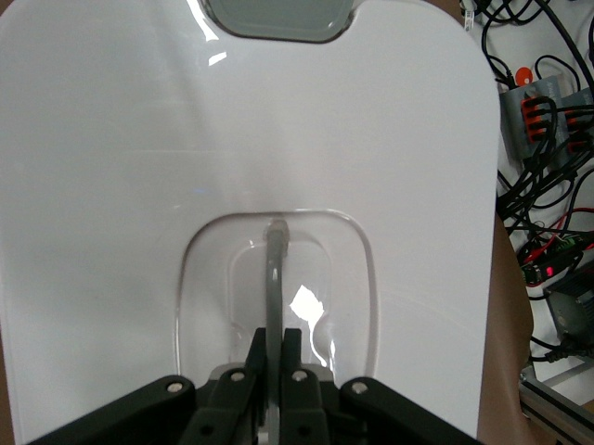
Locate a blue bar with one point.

There isn't a blue bar in this view.

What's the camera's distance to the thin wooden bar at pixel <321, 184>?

I'd need a view that shows the thin wooden bar, and this one doesn't.

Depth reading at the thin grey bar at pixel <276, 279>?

roughly 14.7 cm

